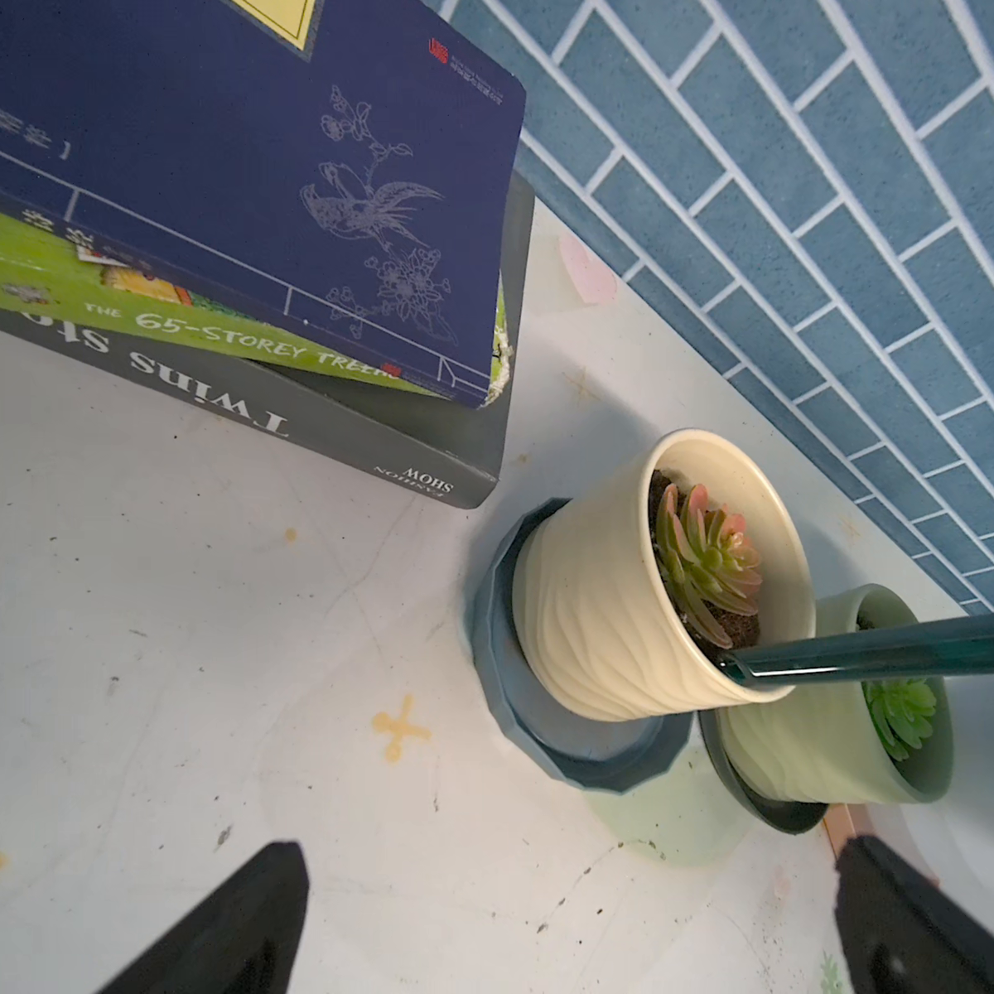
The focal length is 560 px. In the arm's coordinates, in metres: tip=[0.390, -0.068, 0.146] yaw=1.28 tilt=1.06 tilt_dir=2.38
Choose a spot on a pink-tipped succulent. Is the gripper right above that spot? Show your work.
Pink-tipped succulent: pixel (706, 557)
Going straight down, the gripper lands at: (321, 825)
Gap right in the picture ≈ 0.103 m
Gap up in the picture ≈ 0.088 m
Picture right, in the arm's axes = (cos(yaw), sin(yaw)) = (cos(1.28), sin(1.28)) = (0.287, 0.958)
Picture up, in the arm's axes = (-sin(yaw), cos(yaw)) = (-0.958, 0.287)
Move = gap right * picture right + gap up * picture up = 0.103 * (0.287, 0.958) + 0.088 * (-0.958, 0.287) = (-0.055, 0.124) m
Goal = tip + move = (0.390, -0.068) + (-0.055, 0.124) = (0.335, 0.056) m
Length of the move = sqrt((-0.055)^2 + 0.124^2) = 0.136 m
Lined up (within 0.02 m)? 0.136 >= 0.02, so no
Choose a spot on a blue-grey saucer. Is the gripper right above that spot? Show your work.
Blue-grey saucer: pixel (591, 754)
Going straight down, the gripper lands at: (321, 825)
Gap right in the picture ≈ 0.113 m
Gap up in the picture ≈ 0.026 m
Picture right, in the arm's axes = (cos(yaw), sin(yaw)) = (cos(1.28), sin(1.28)) = (0.287, 0.958)
Picture up, in the arm's axes = (-sin(yaw), cos(yaw)) = (-0.958, 0.287)
Move = gap right * picture right + gap up * picture up = 0.113 * (0.287, 0.958) + 0.026 * (-0.958, 0.287) = (0.008, 0.116) m
Goal = tip + move = (0.390, -0.068) + (0.008, 0.116) = (0.398, 0.048) m
Length of the move = sqrt(0.008^2 + 0.116^2) = 0.116 m
Lined up (within 0.02 m)? 0.116 >= 0.02, so no
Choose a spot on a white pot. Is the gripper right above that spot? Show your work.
White pot: pixel (613, 653)
Going straight down, the gripper lands at: (321, 825)
Gap right in the picture ≈ 0.076 m
Gap up in the picture ≈ 0.054 m
Picture right, in the arm's axes = (cos(yaw), sin(yaw)) = (cos(1.28), sin(1.28)) = (0.287, 0.958)
Picture up, in the arm's axes = (-sin(yaw), cos(yaw)) = (-0.958, 0.287)
Move = gap right * picture right + gap up * picture up = 0.076 * (0.287, 0.958) + 0.054 * (-0.958, 0.287) = (-0.030, 0.088) m
Goal = tip + move = (0.390, -0.068) + (-0.030, 0.088) = (0.360, 0.020) m
Length of the move = sqrt((-0.030)^2 + 0.088^2) = 0.093 m
Lined up (within 0.02 m)? 0.093 >= 0.02, so no
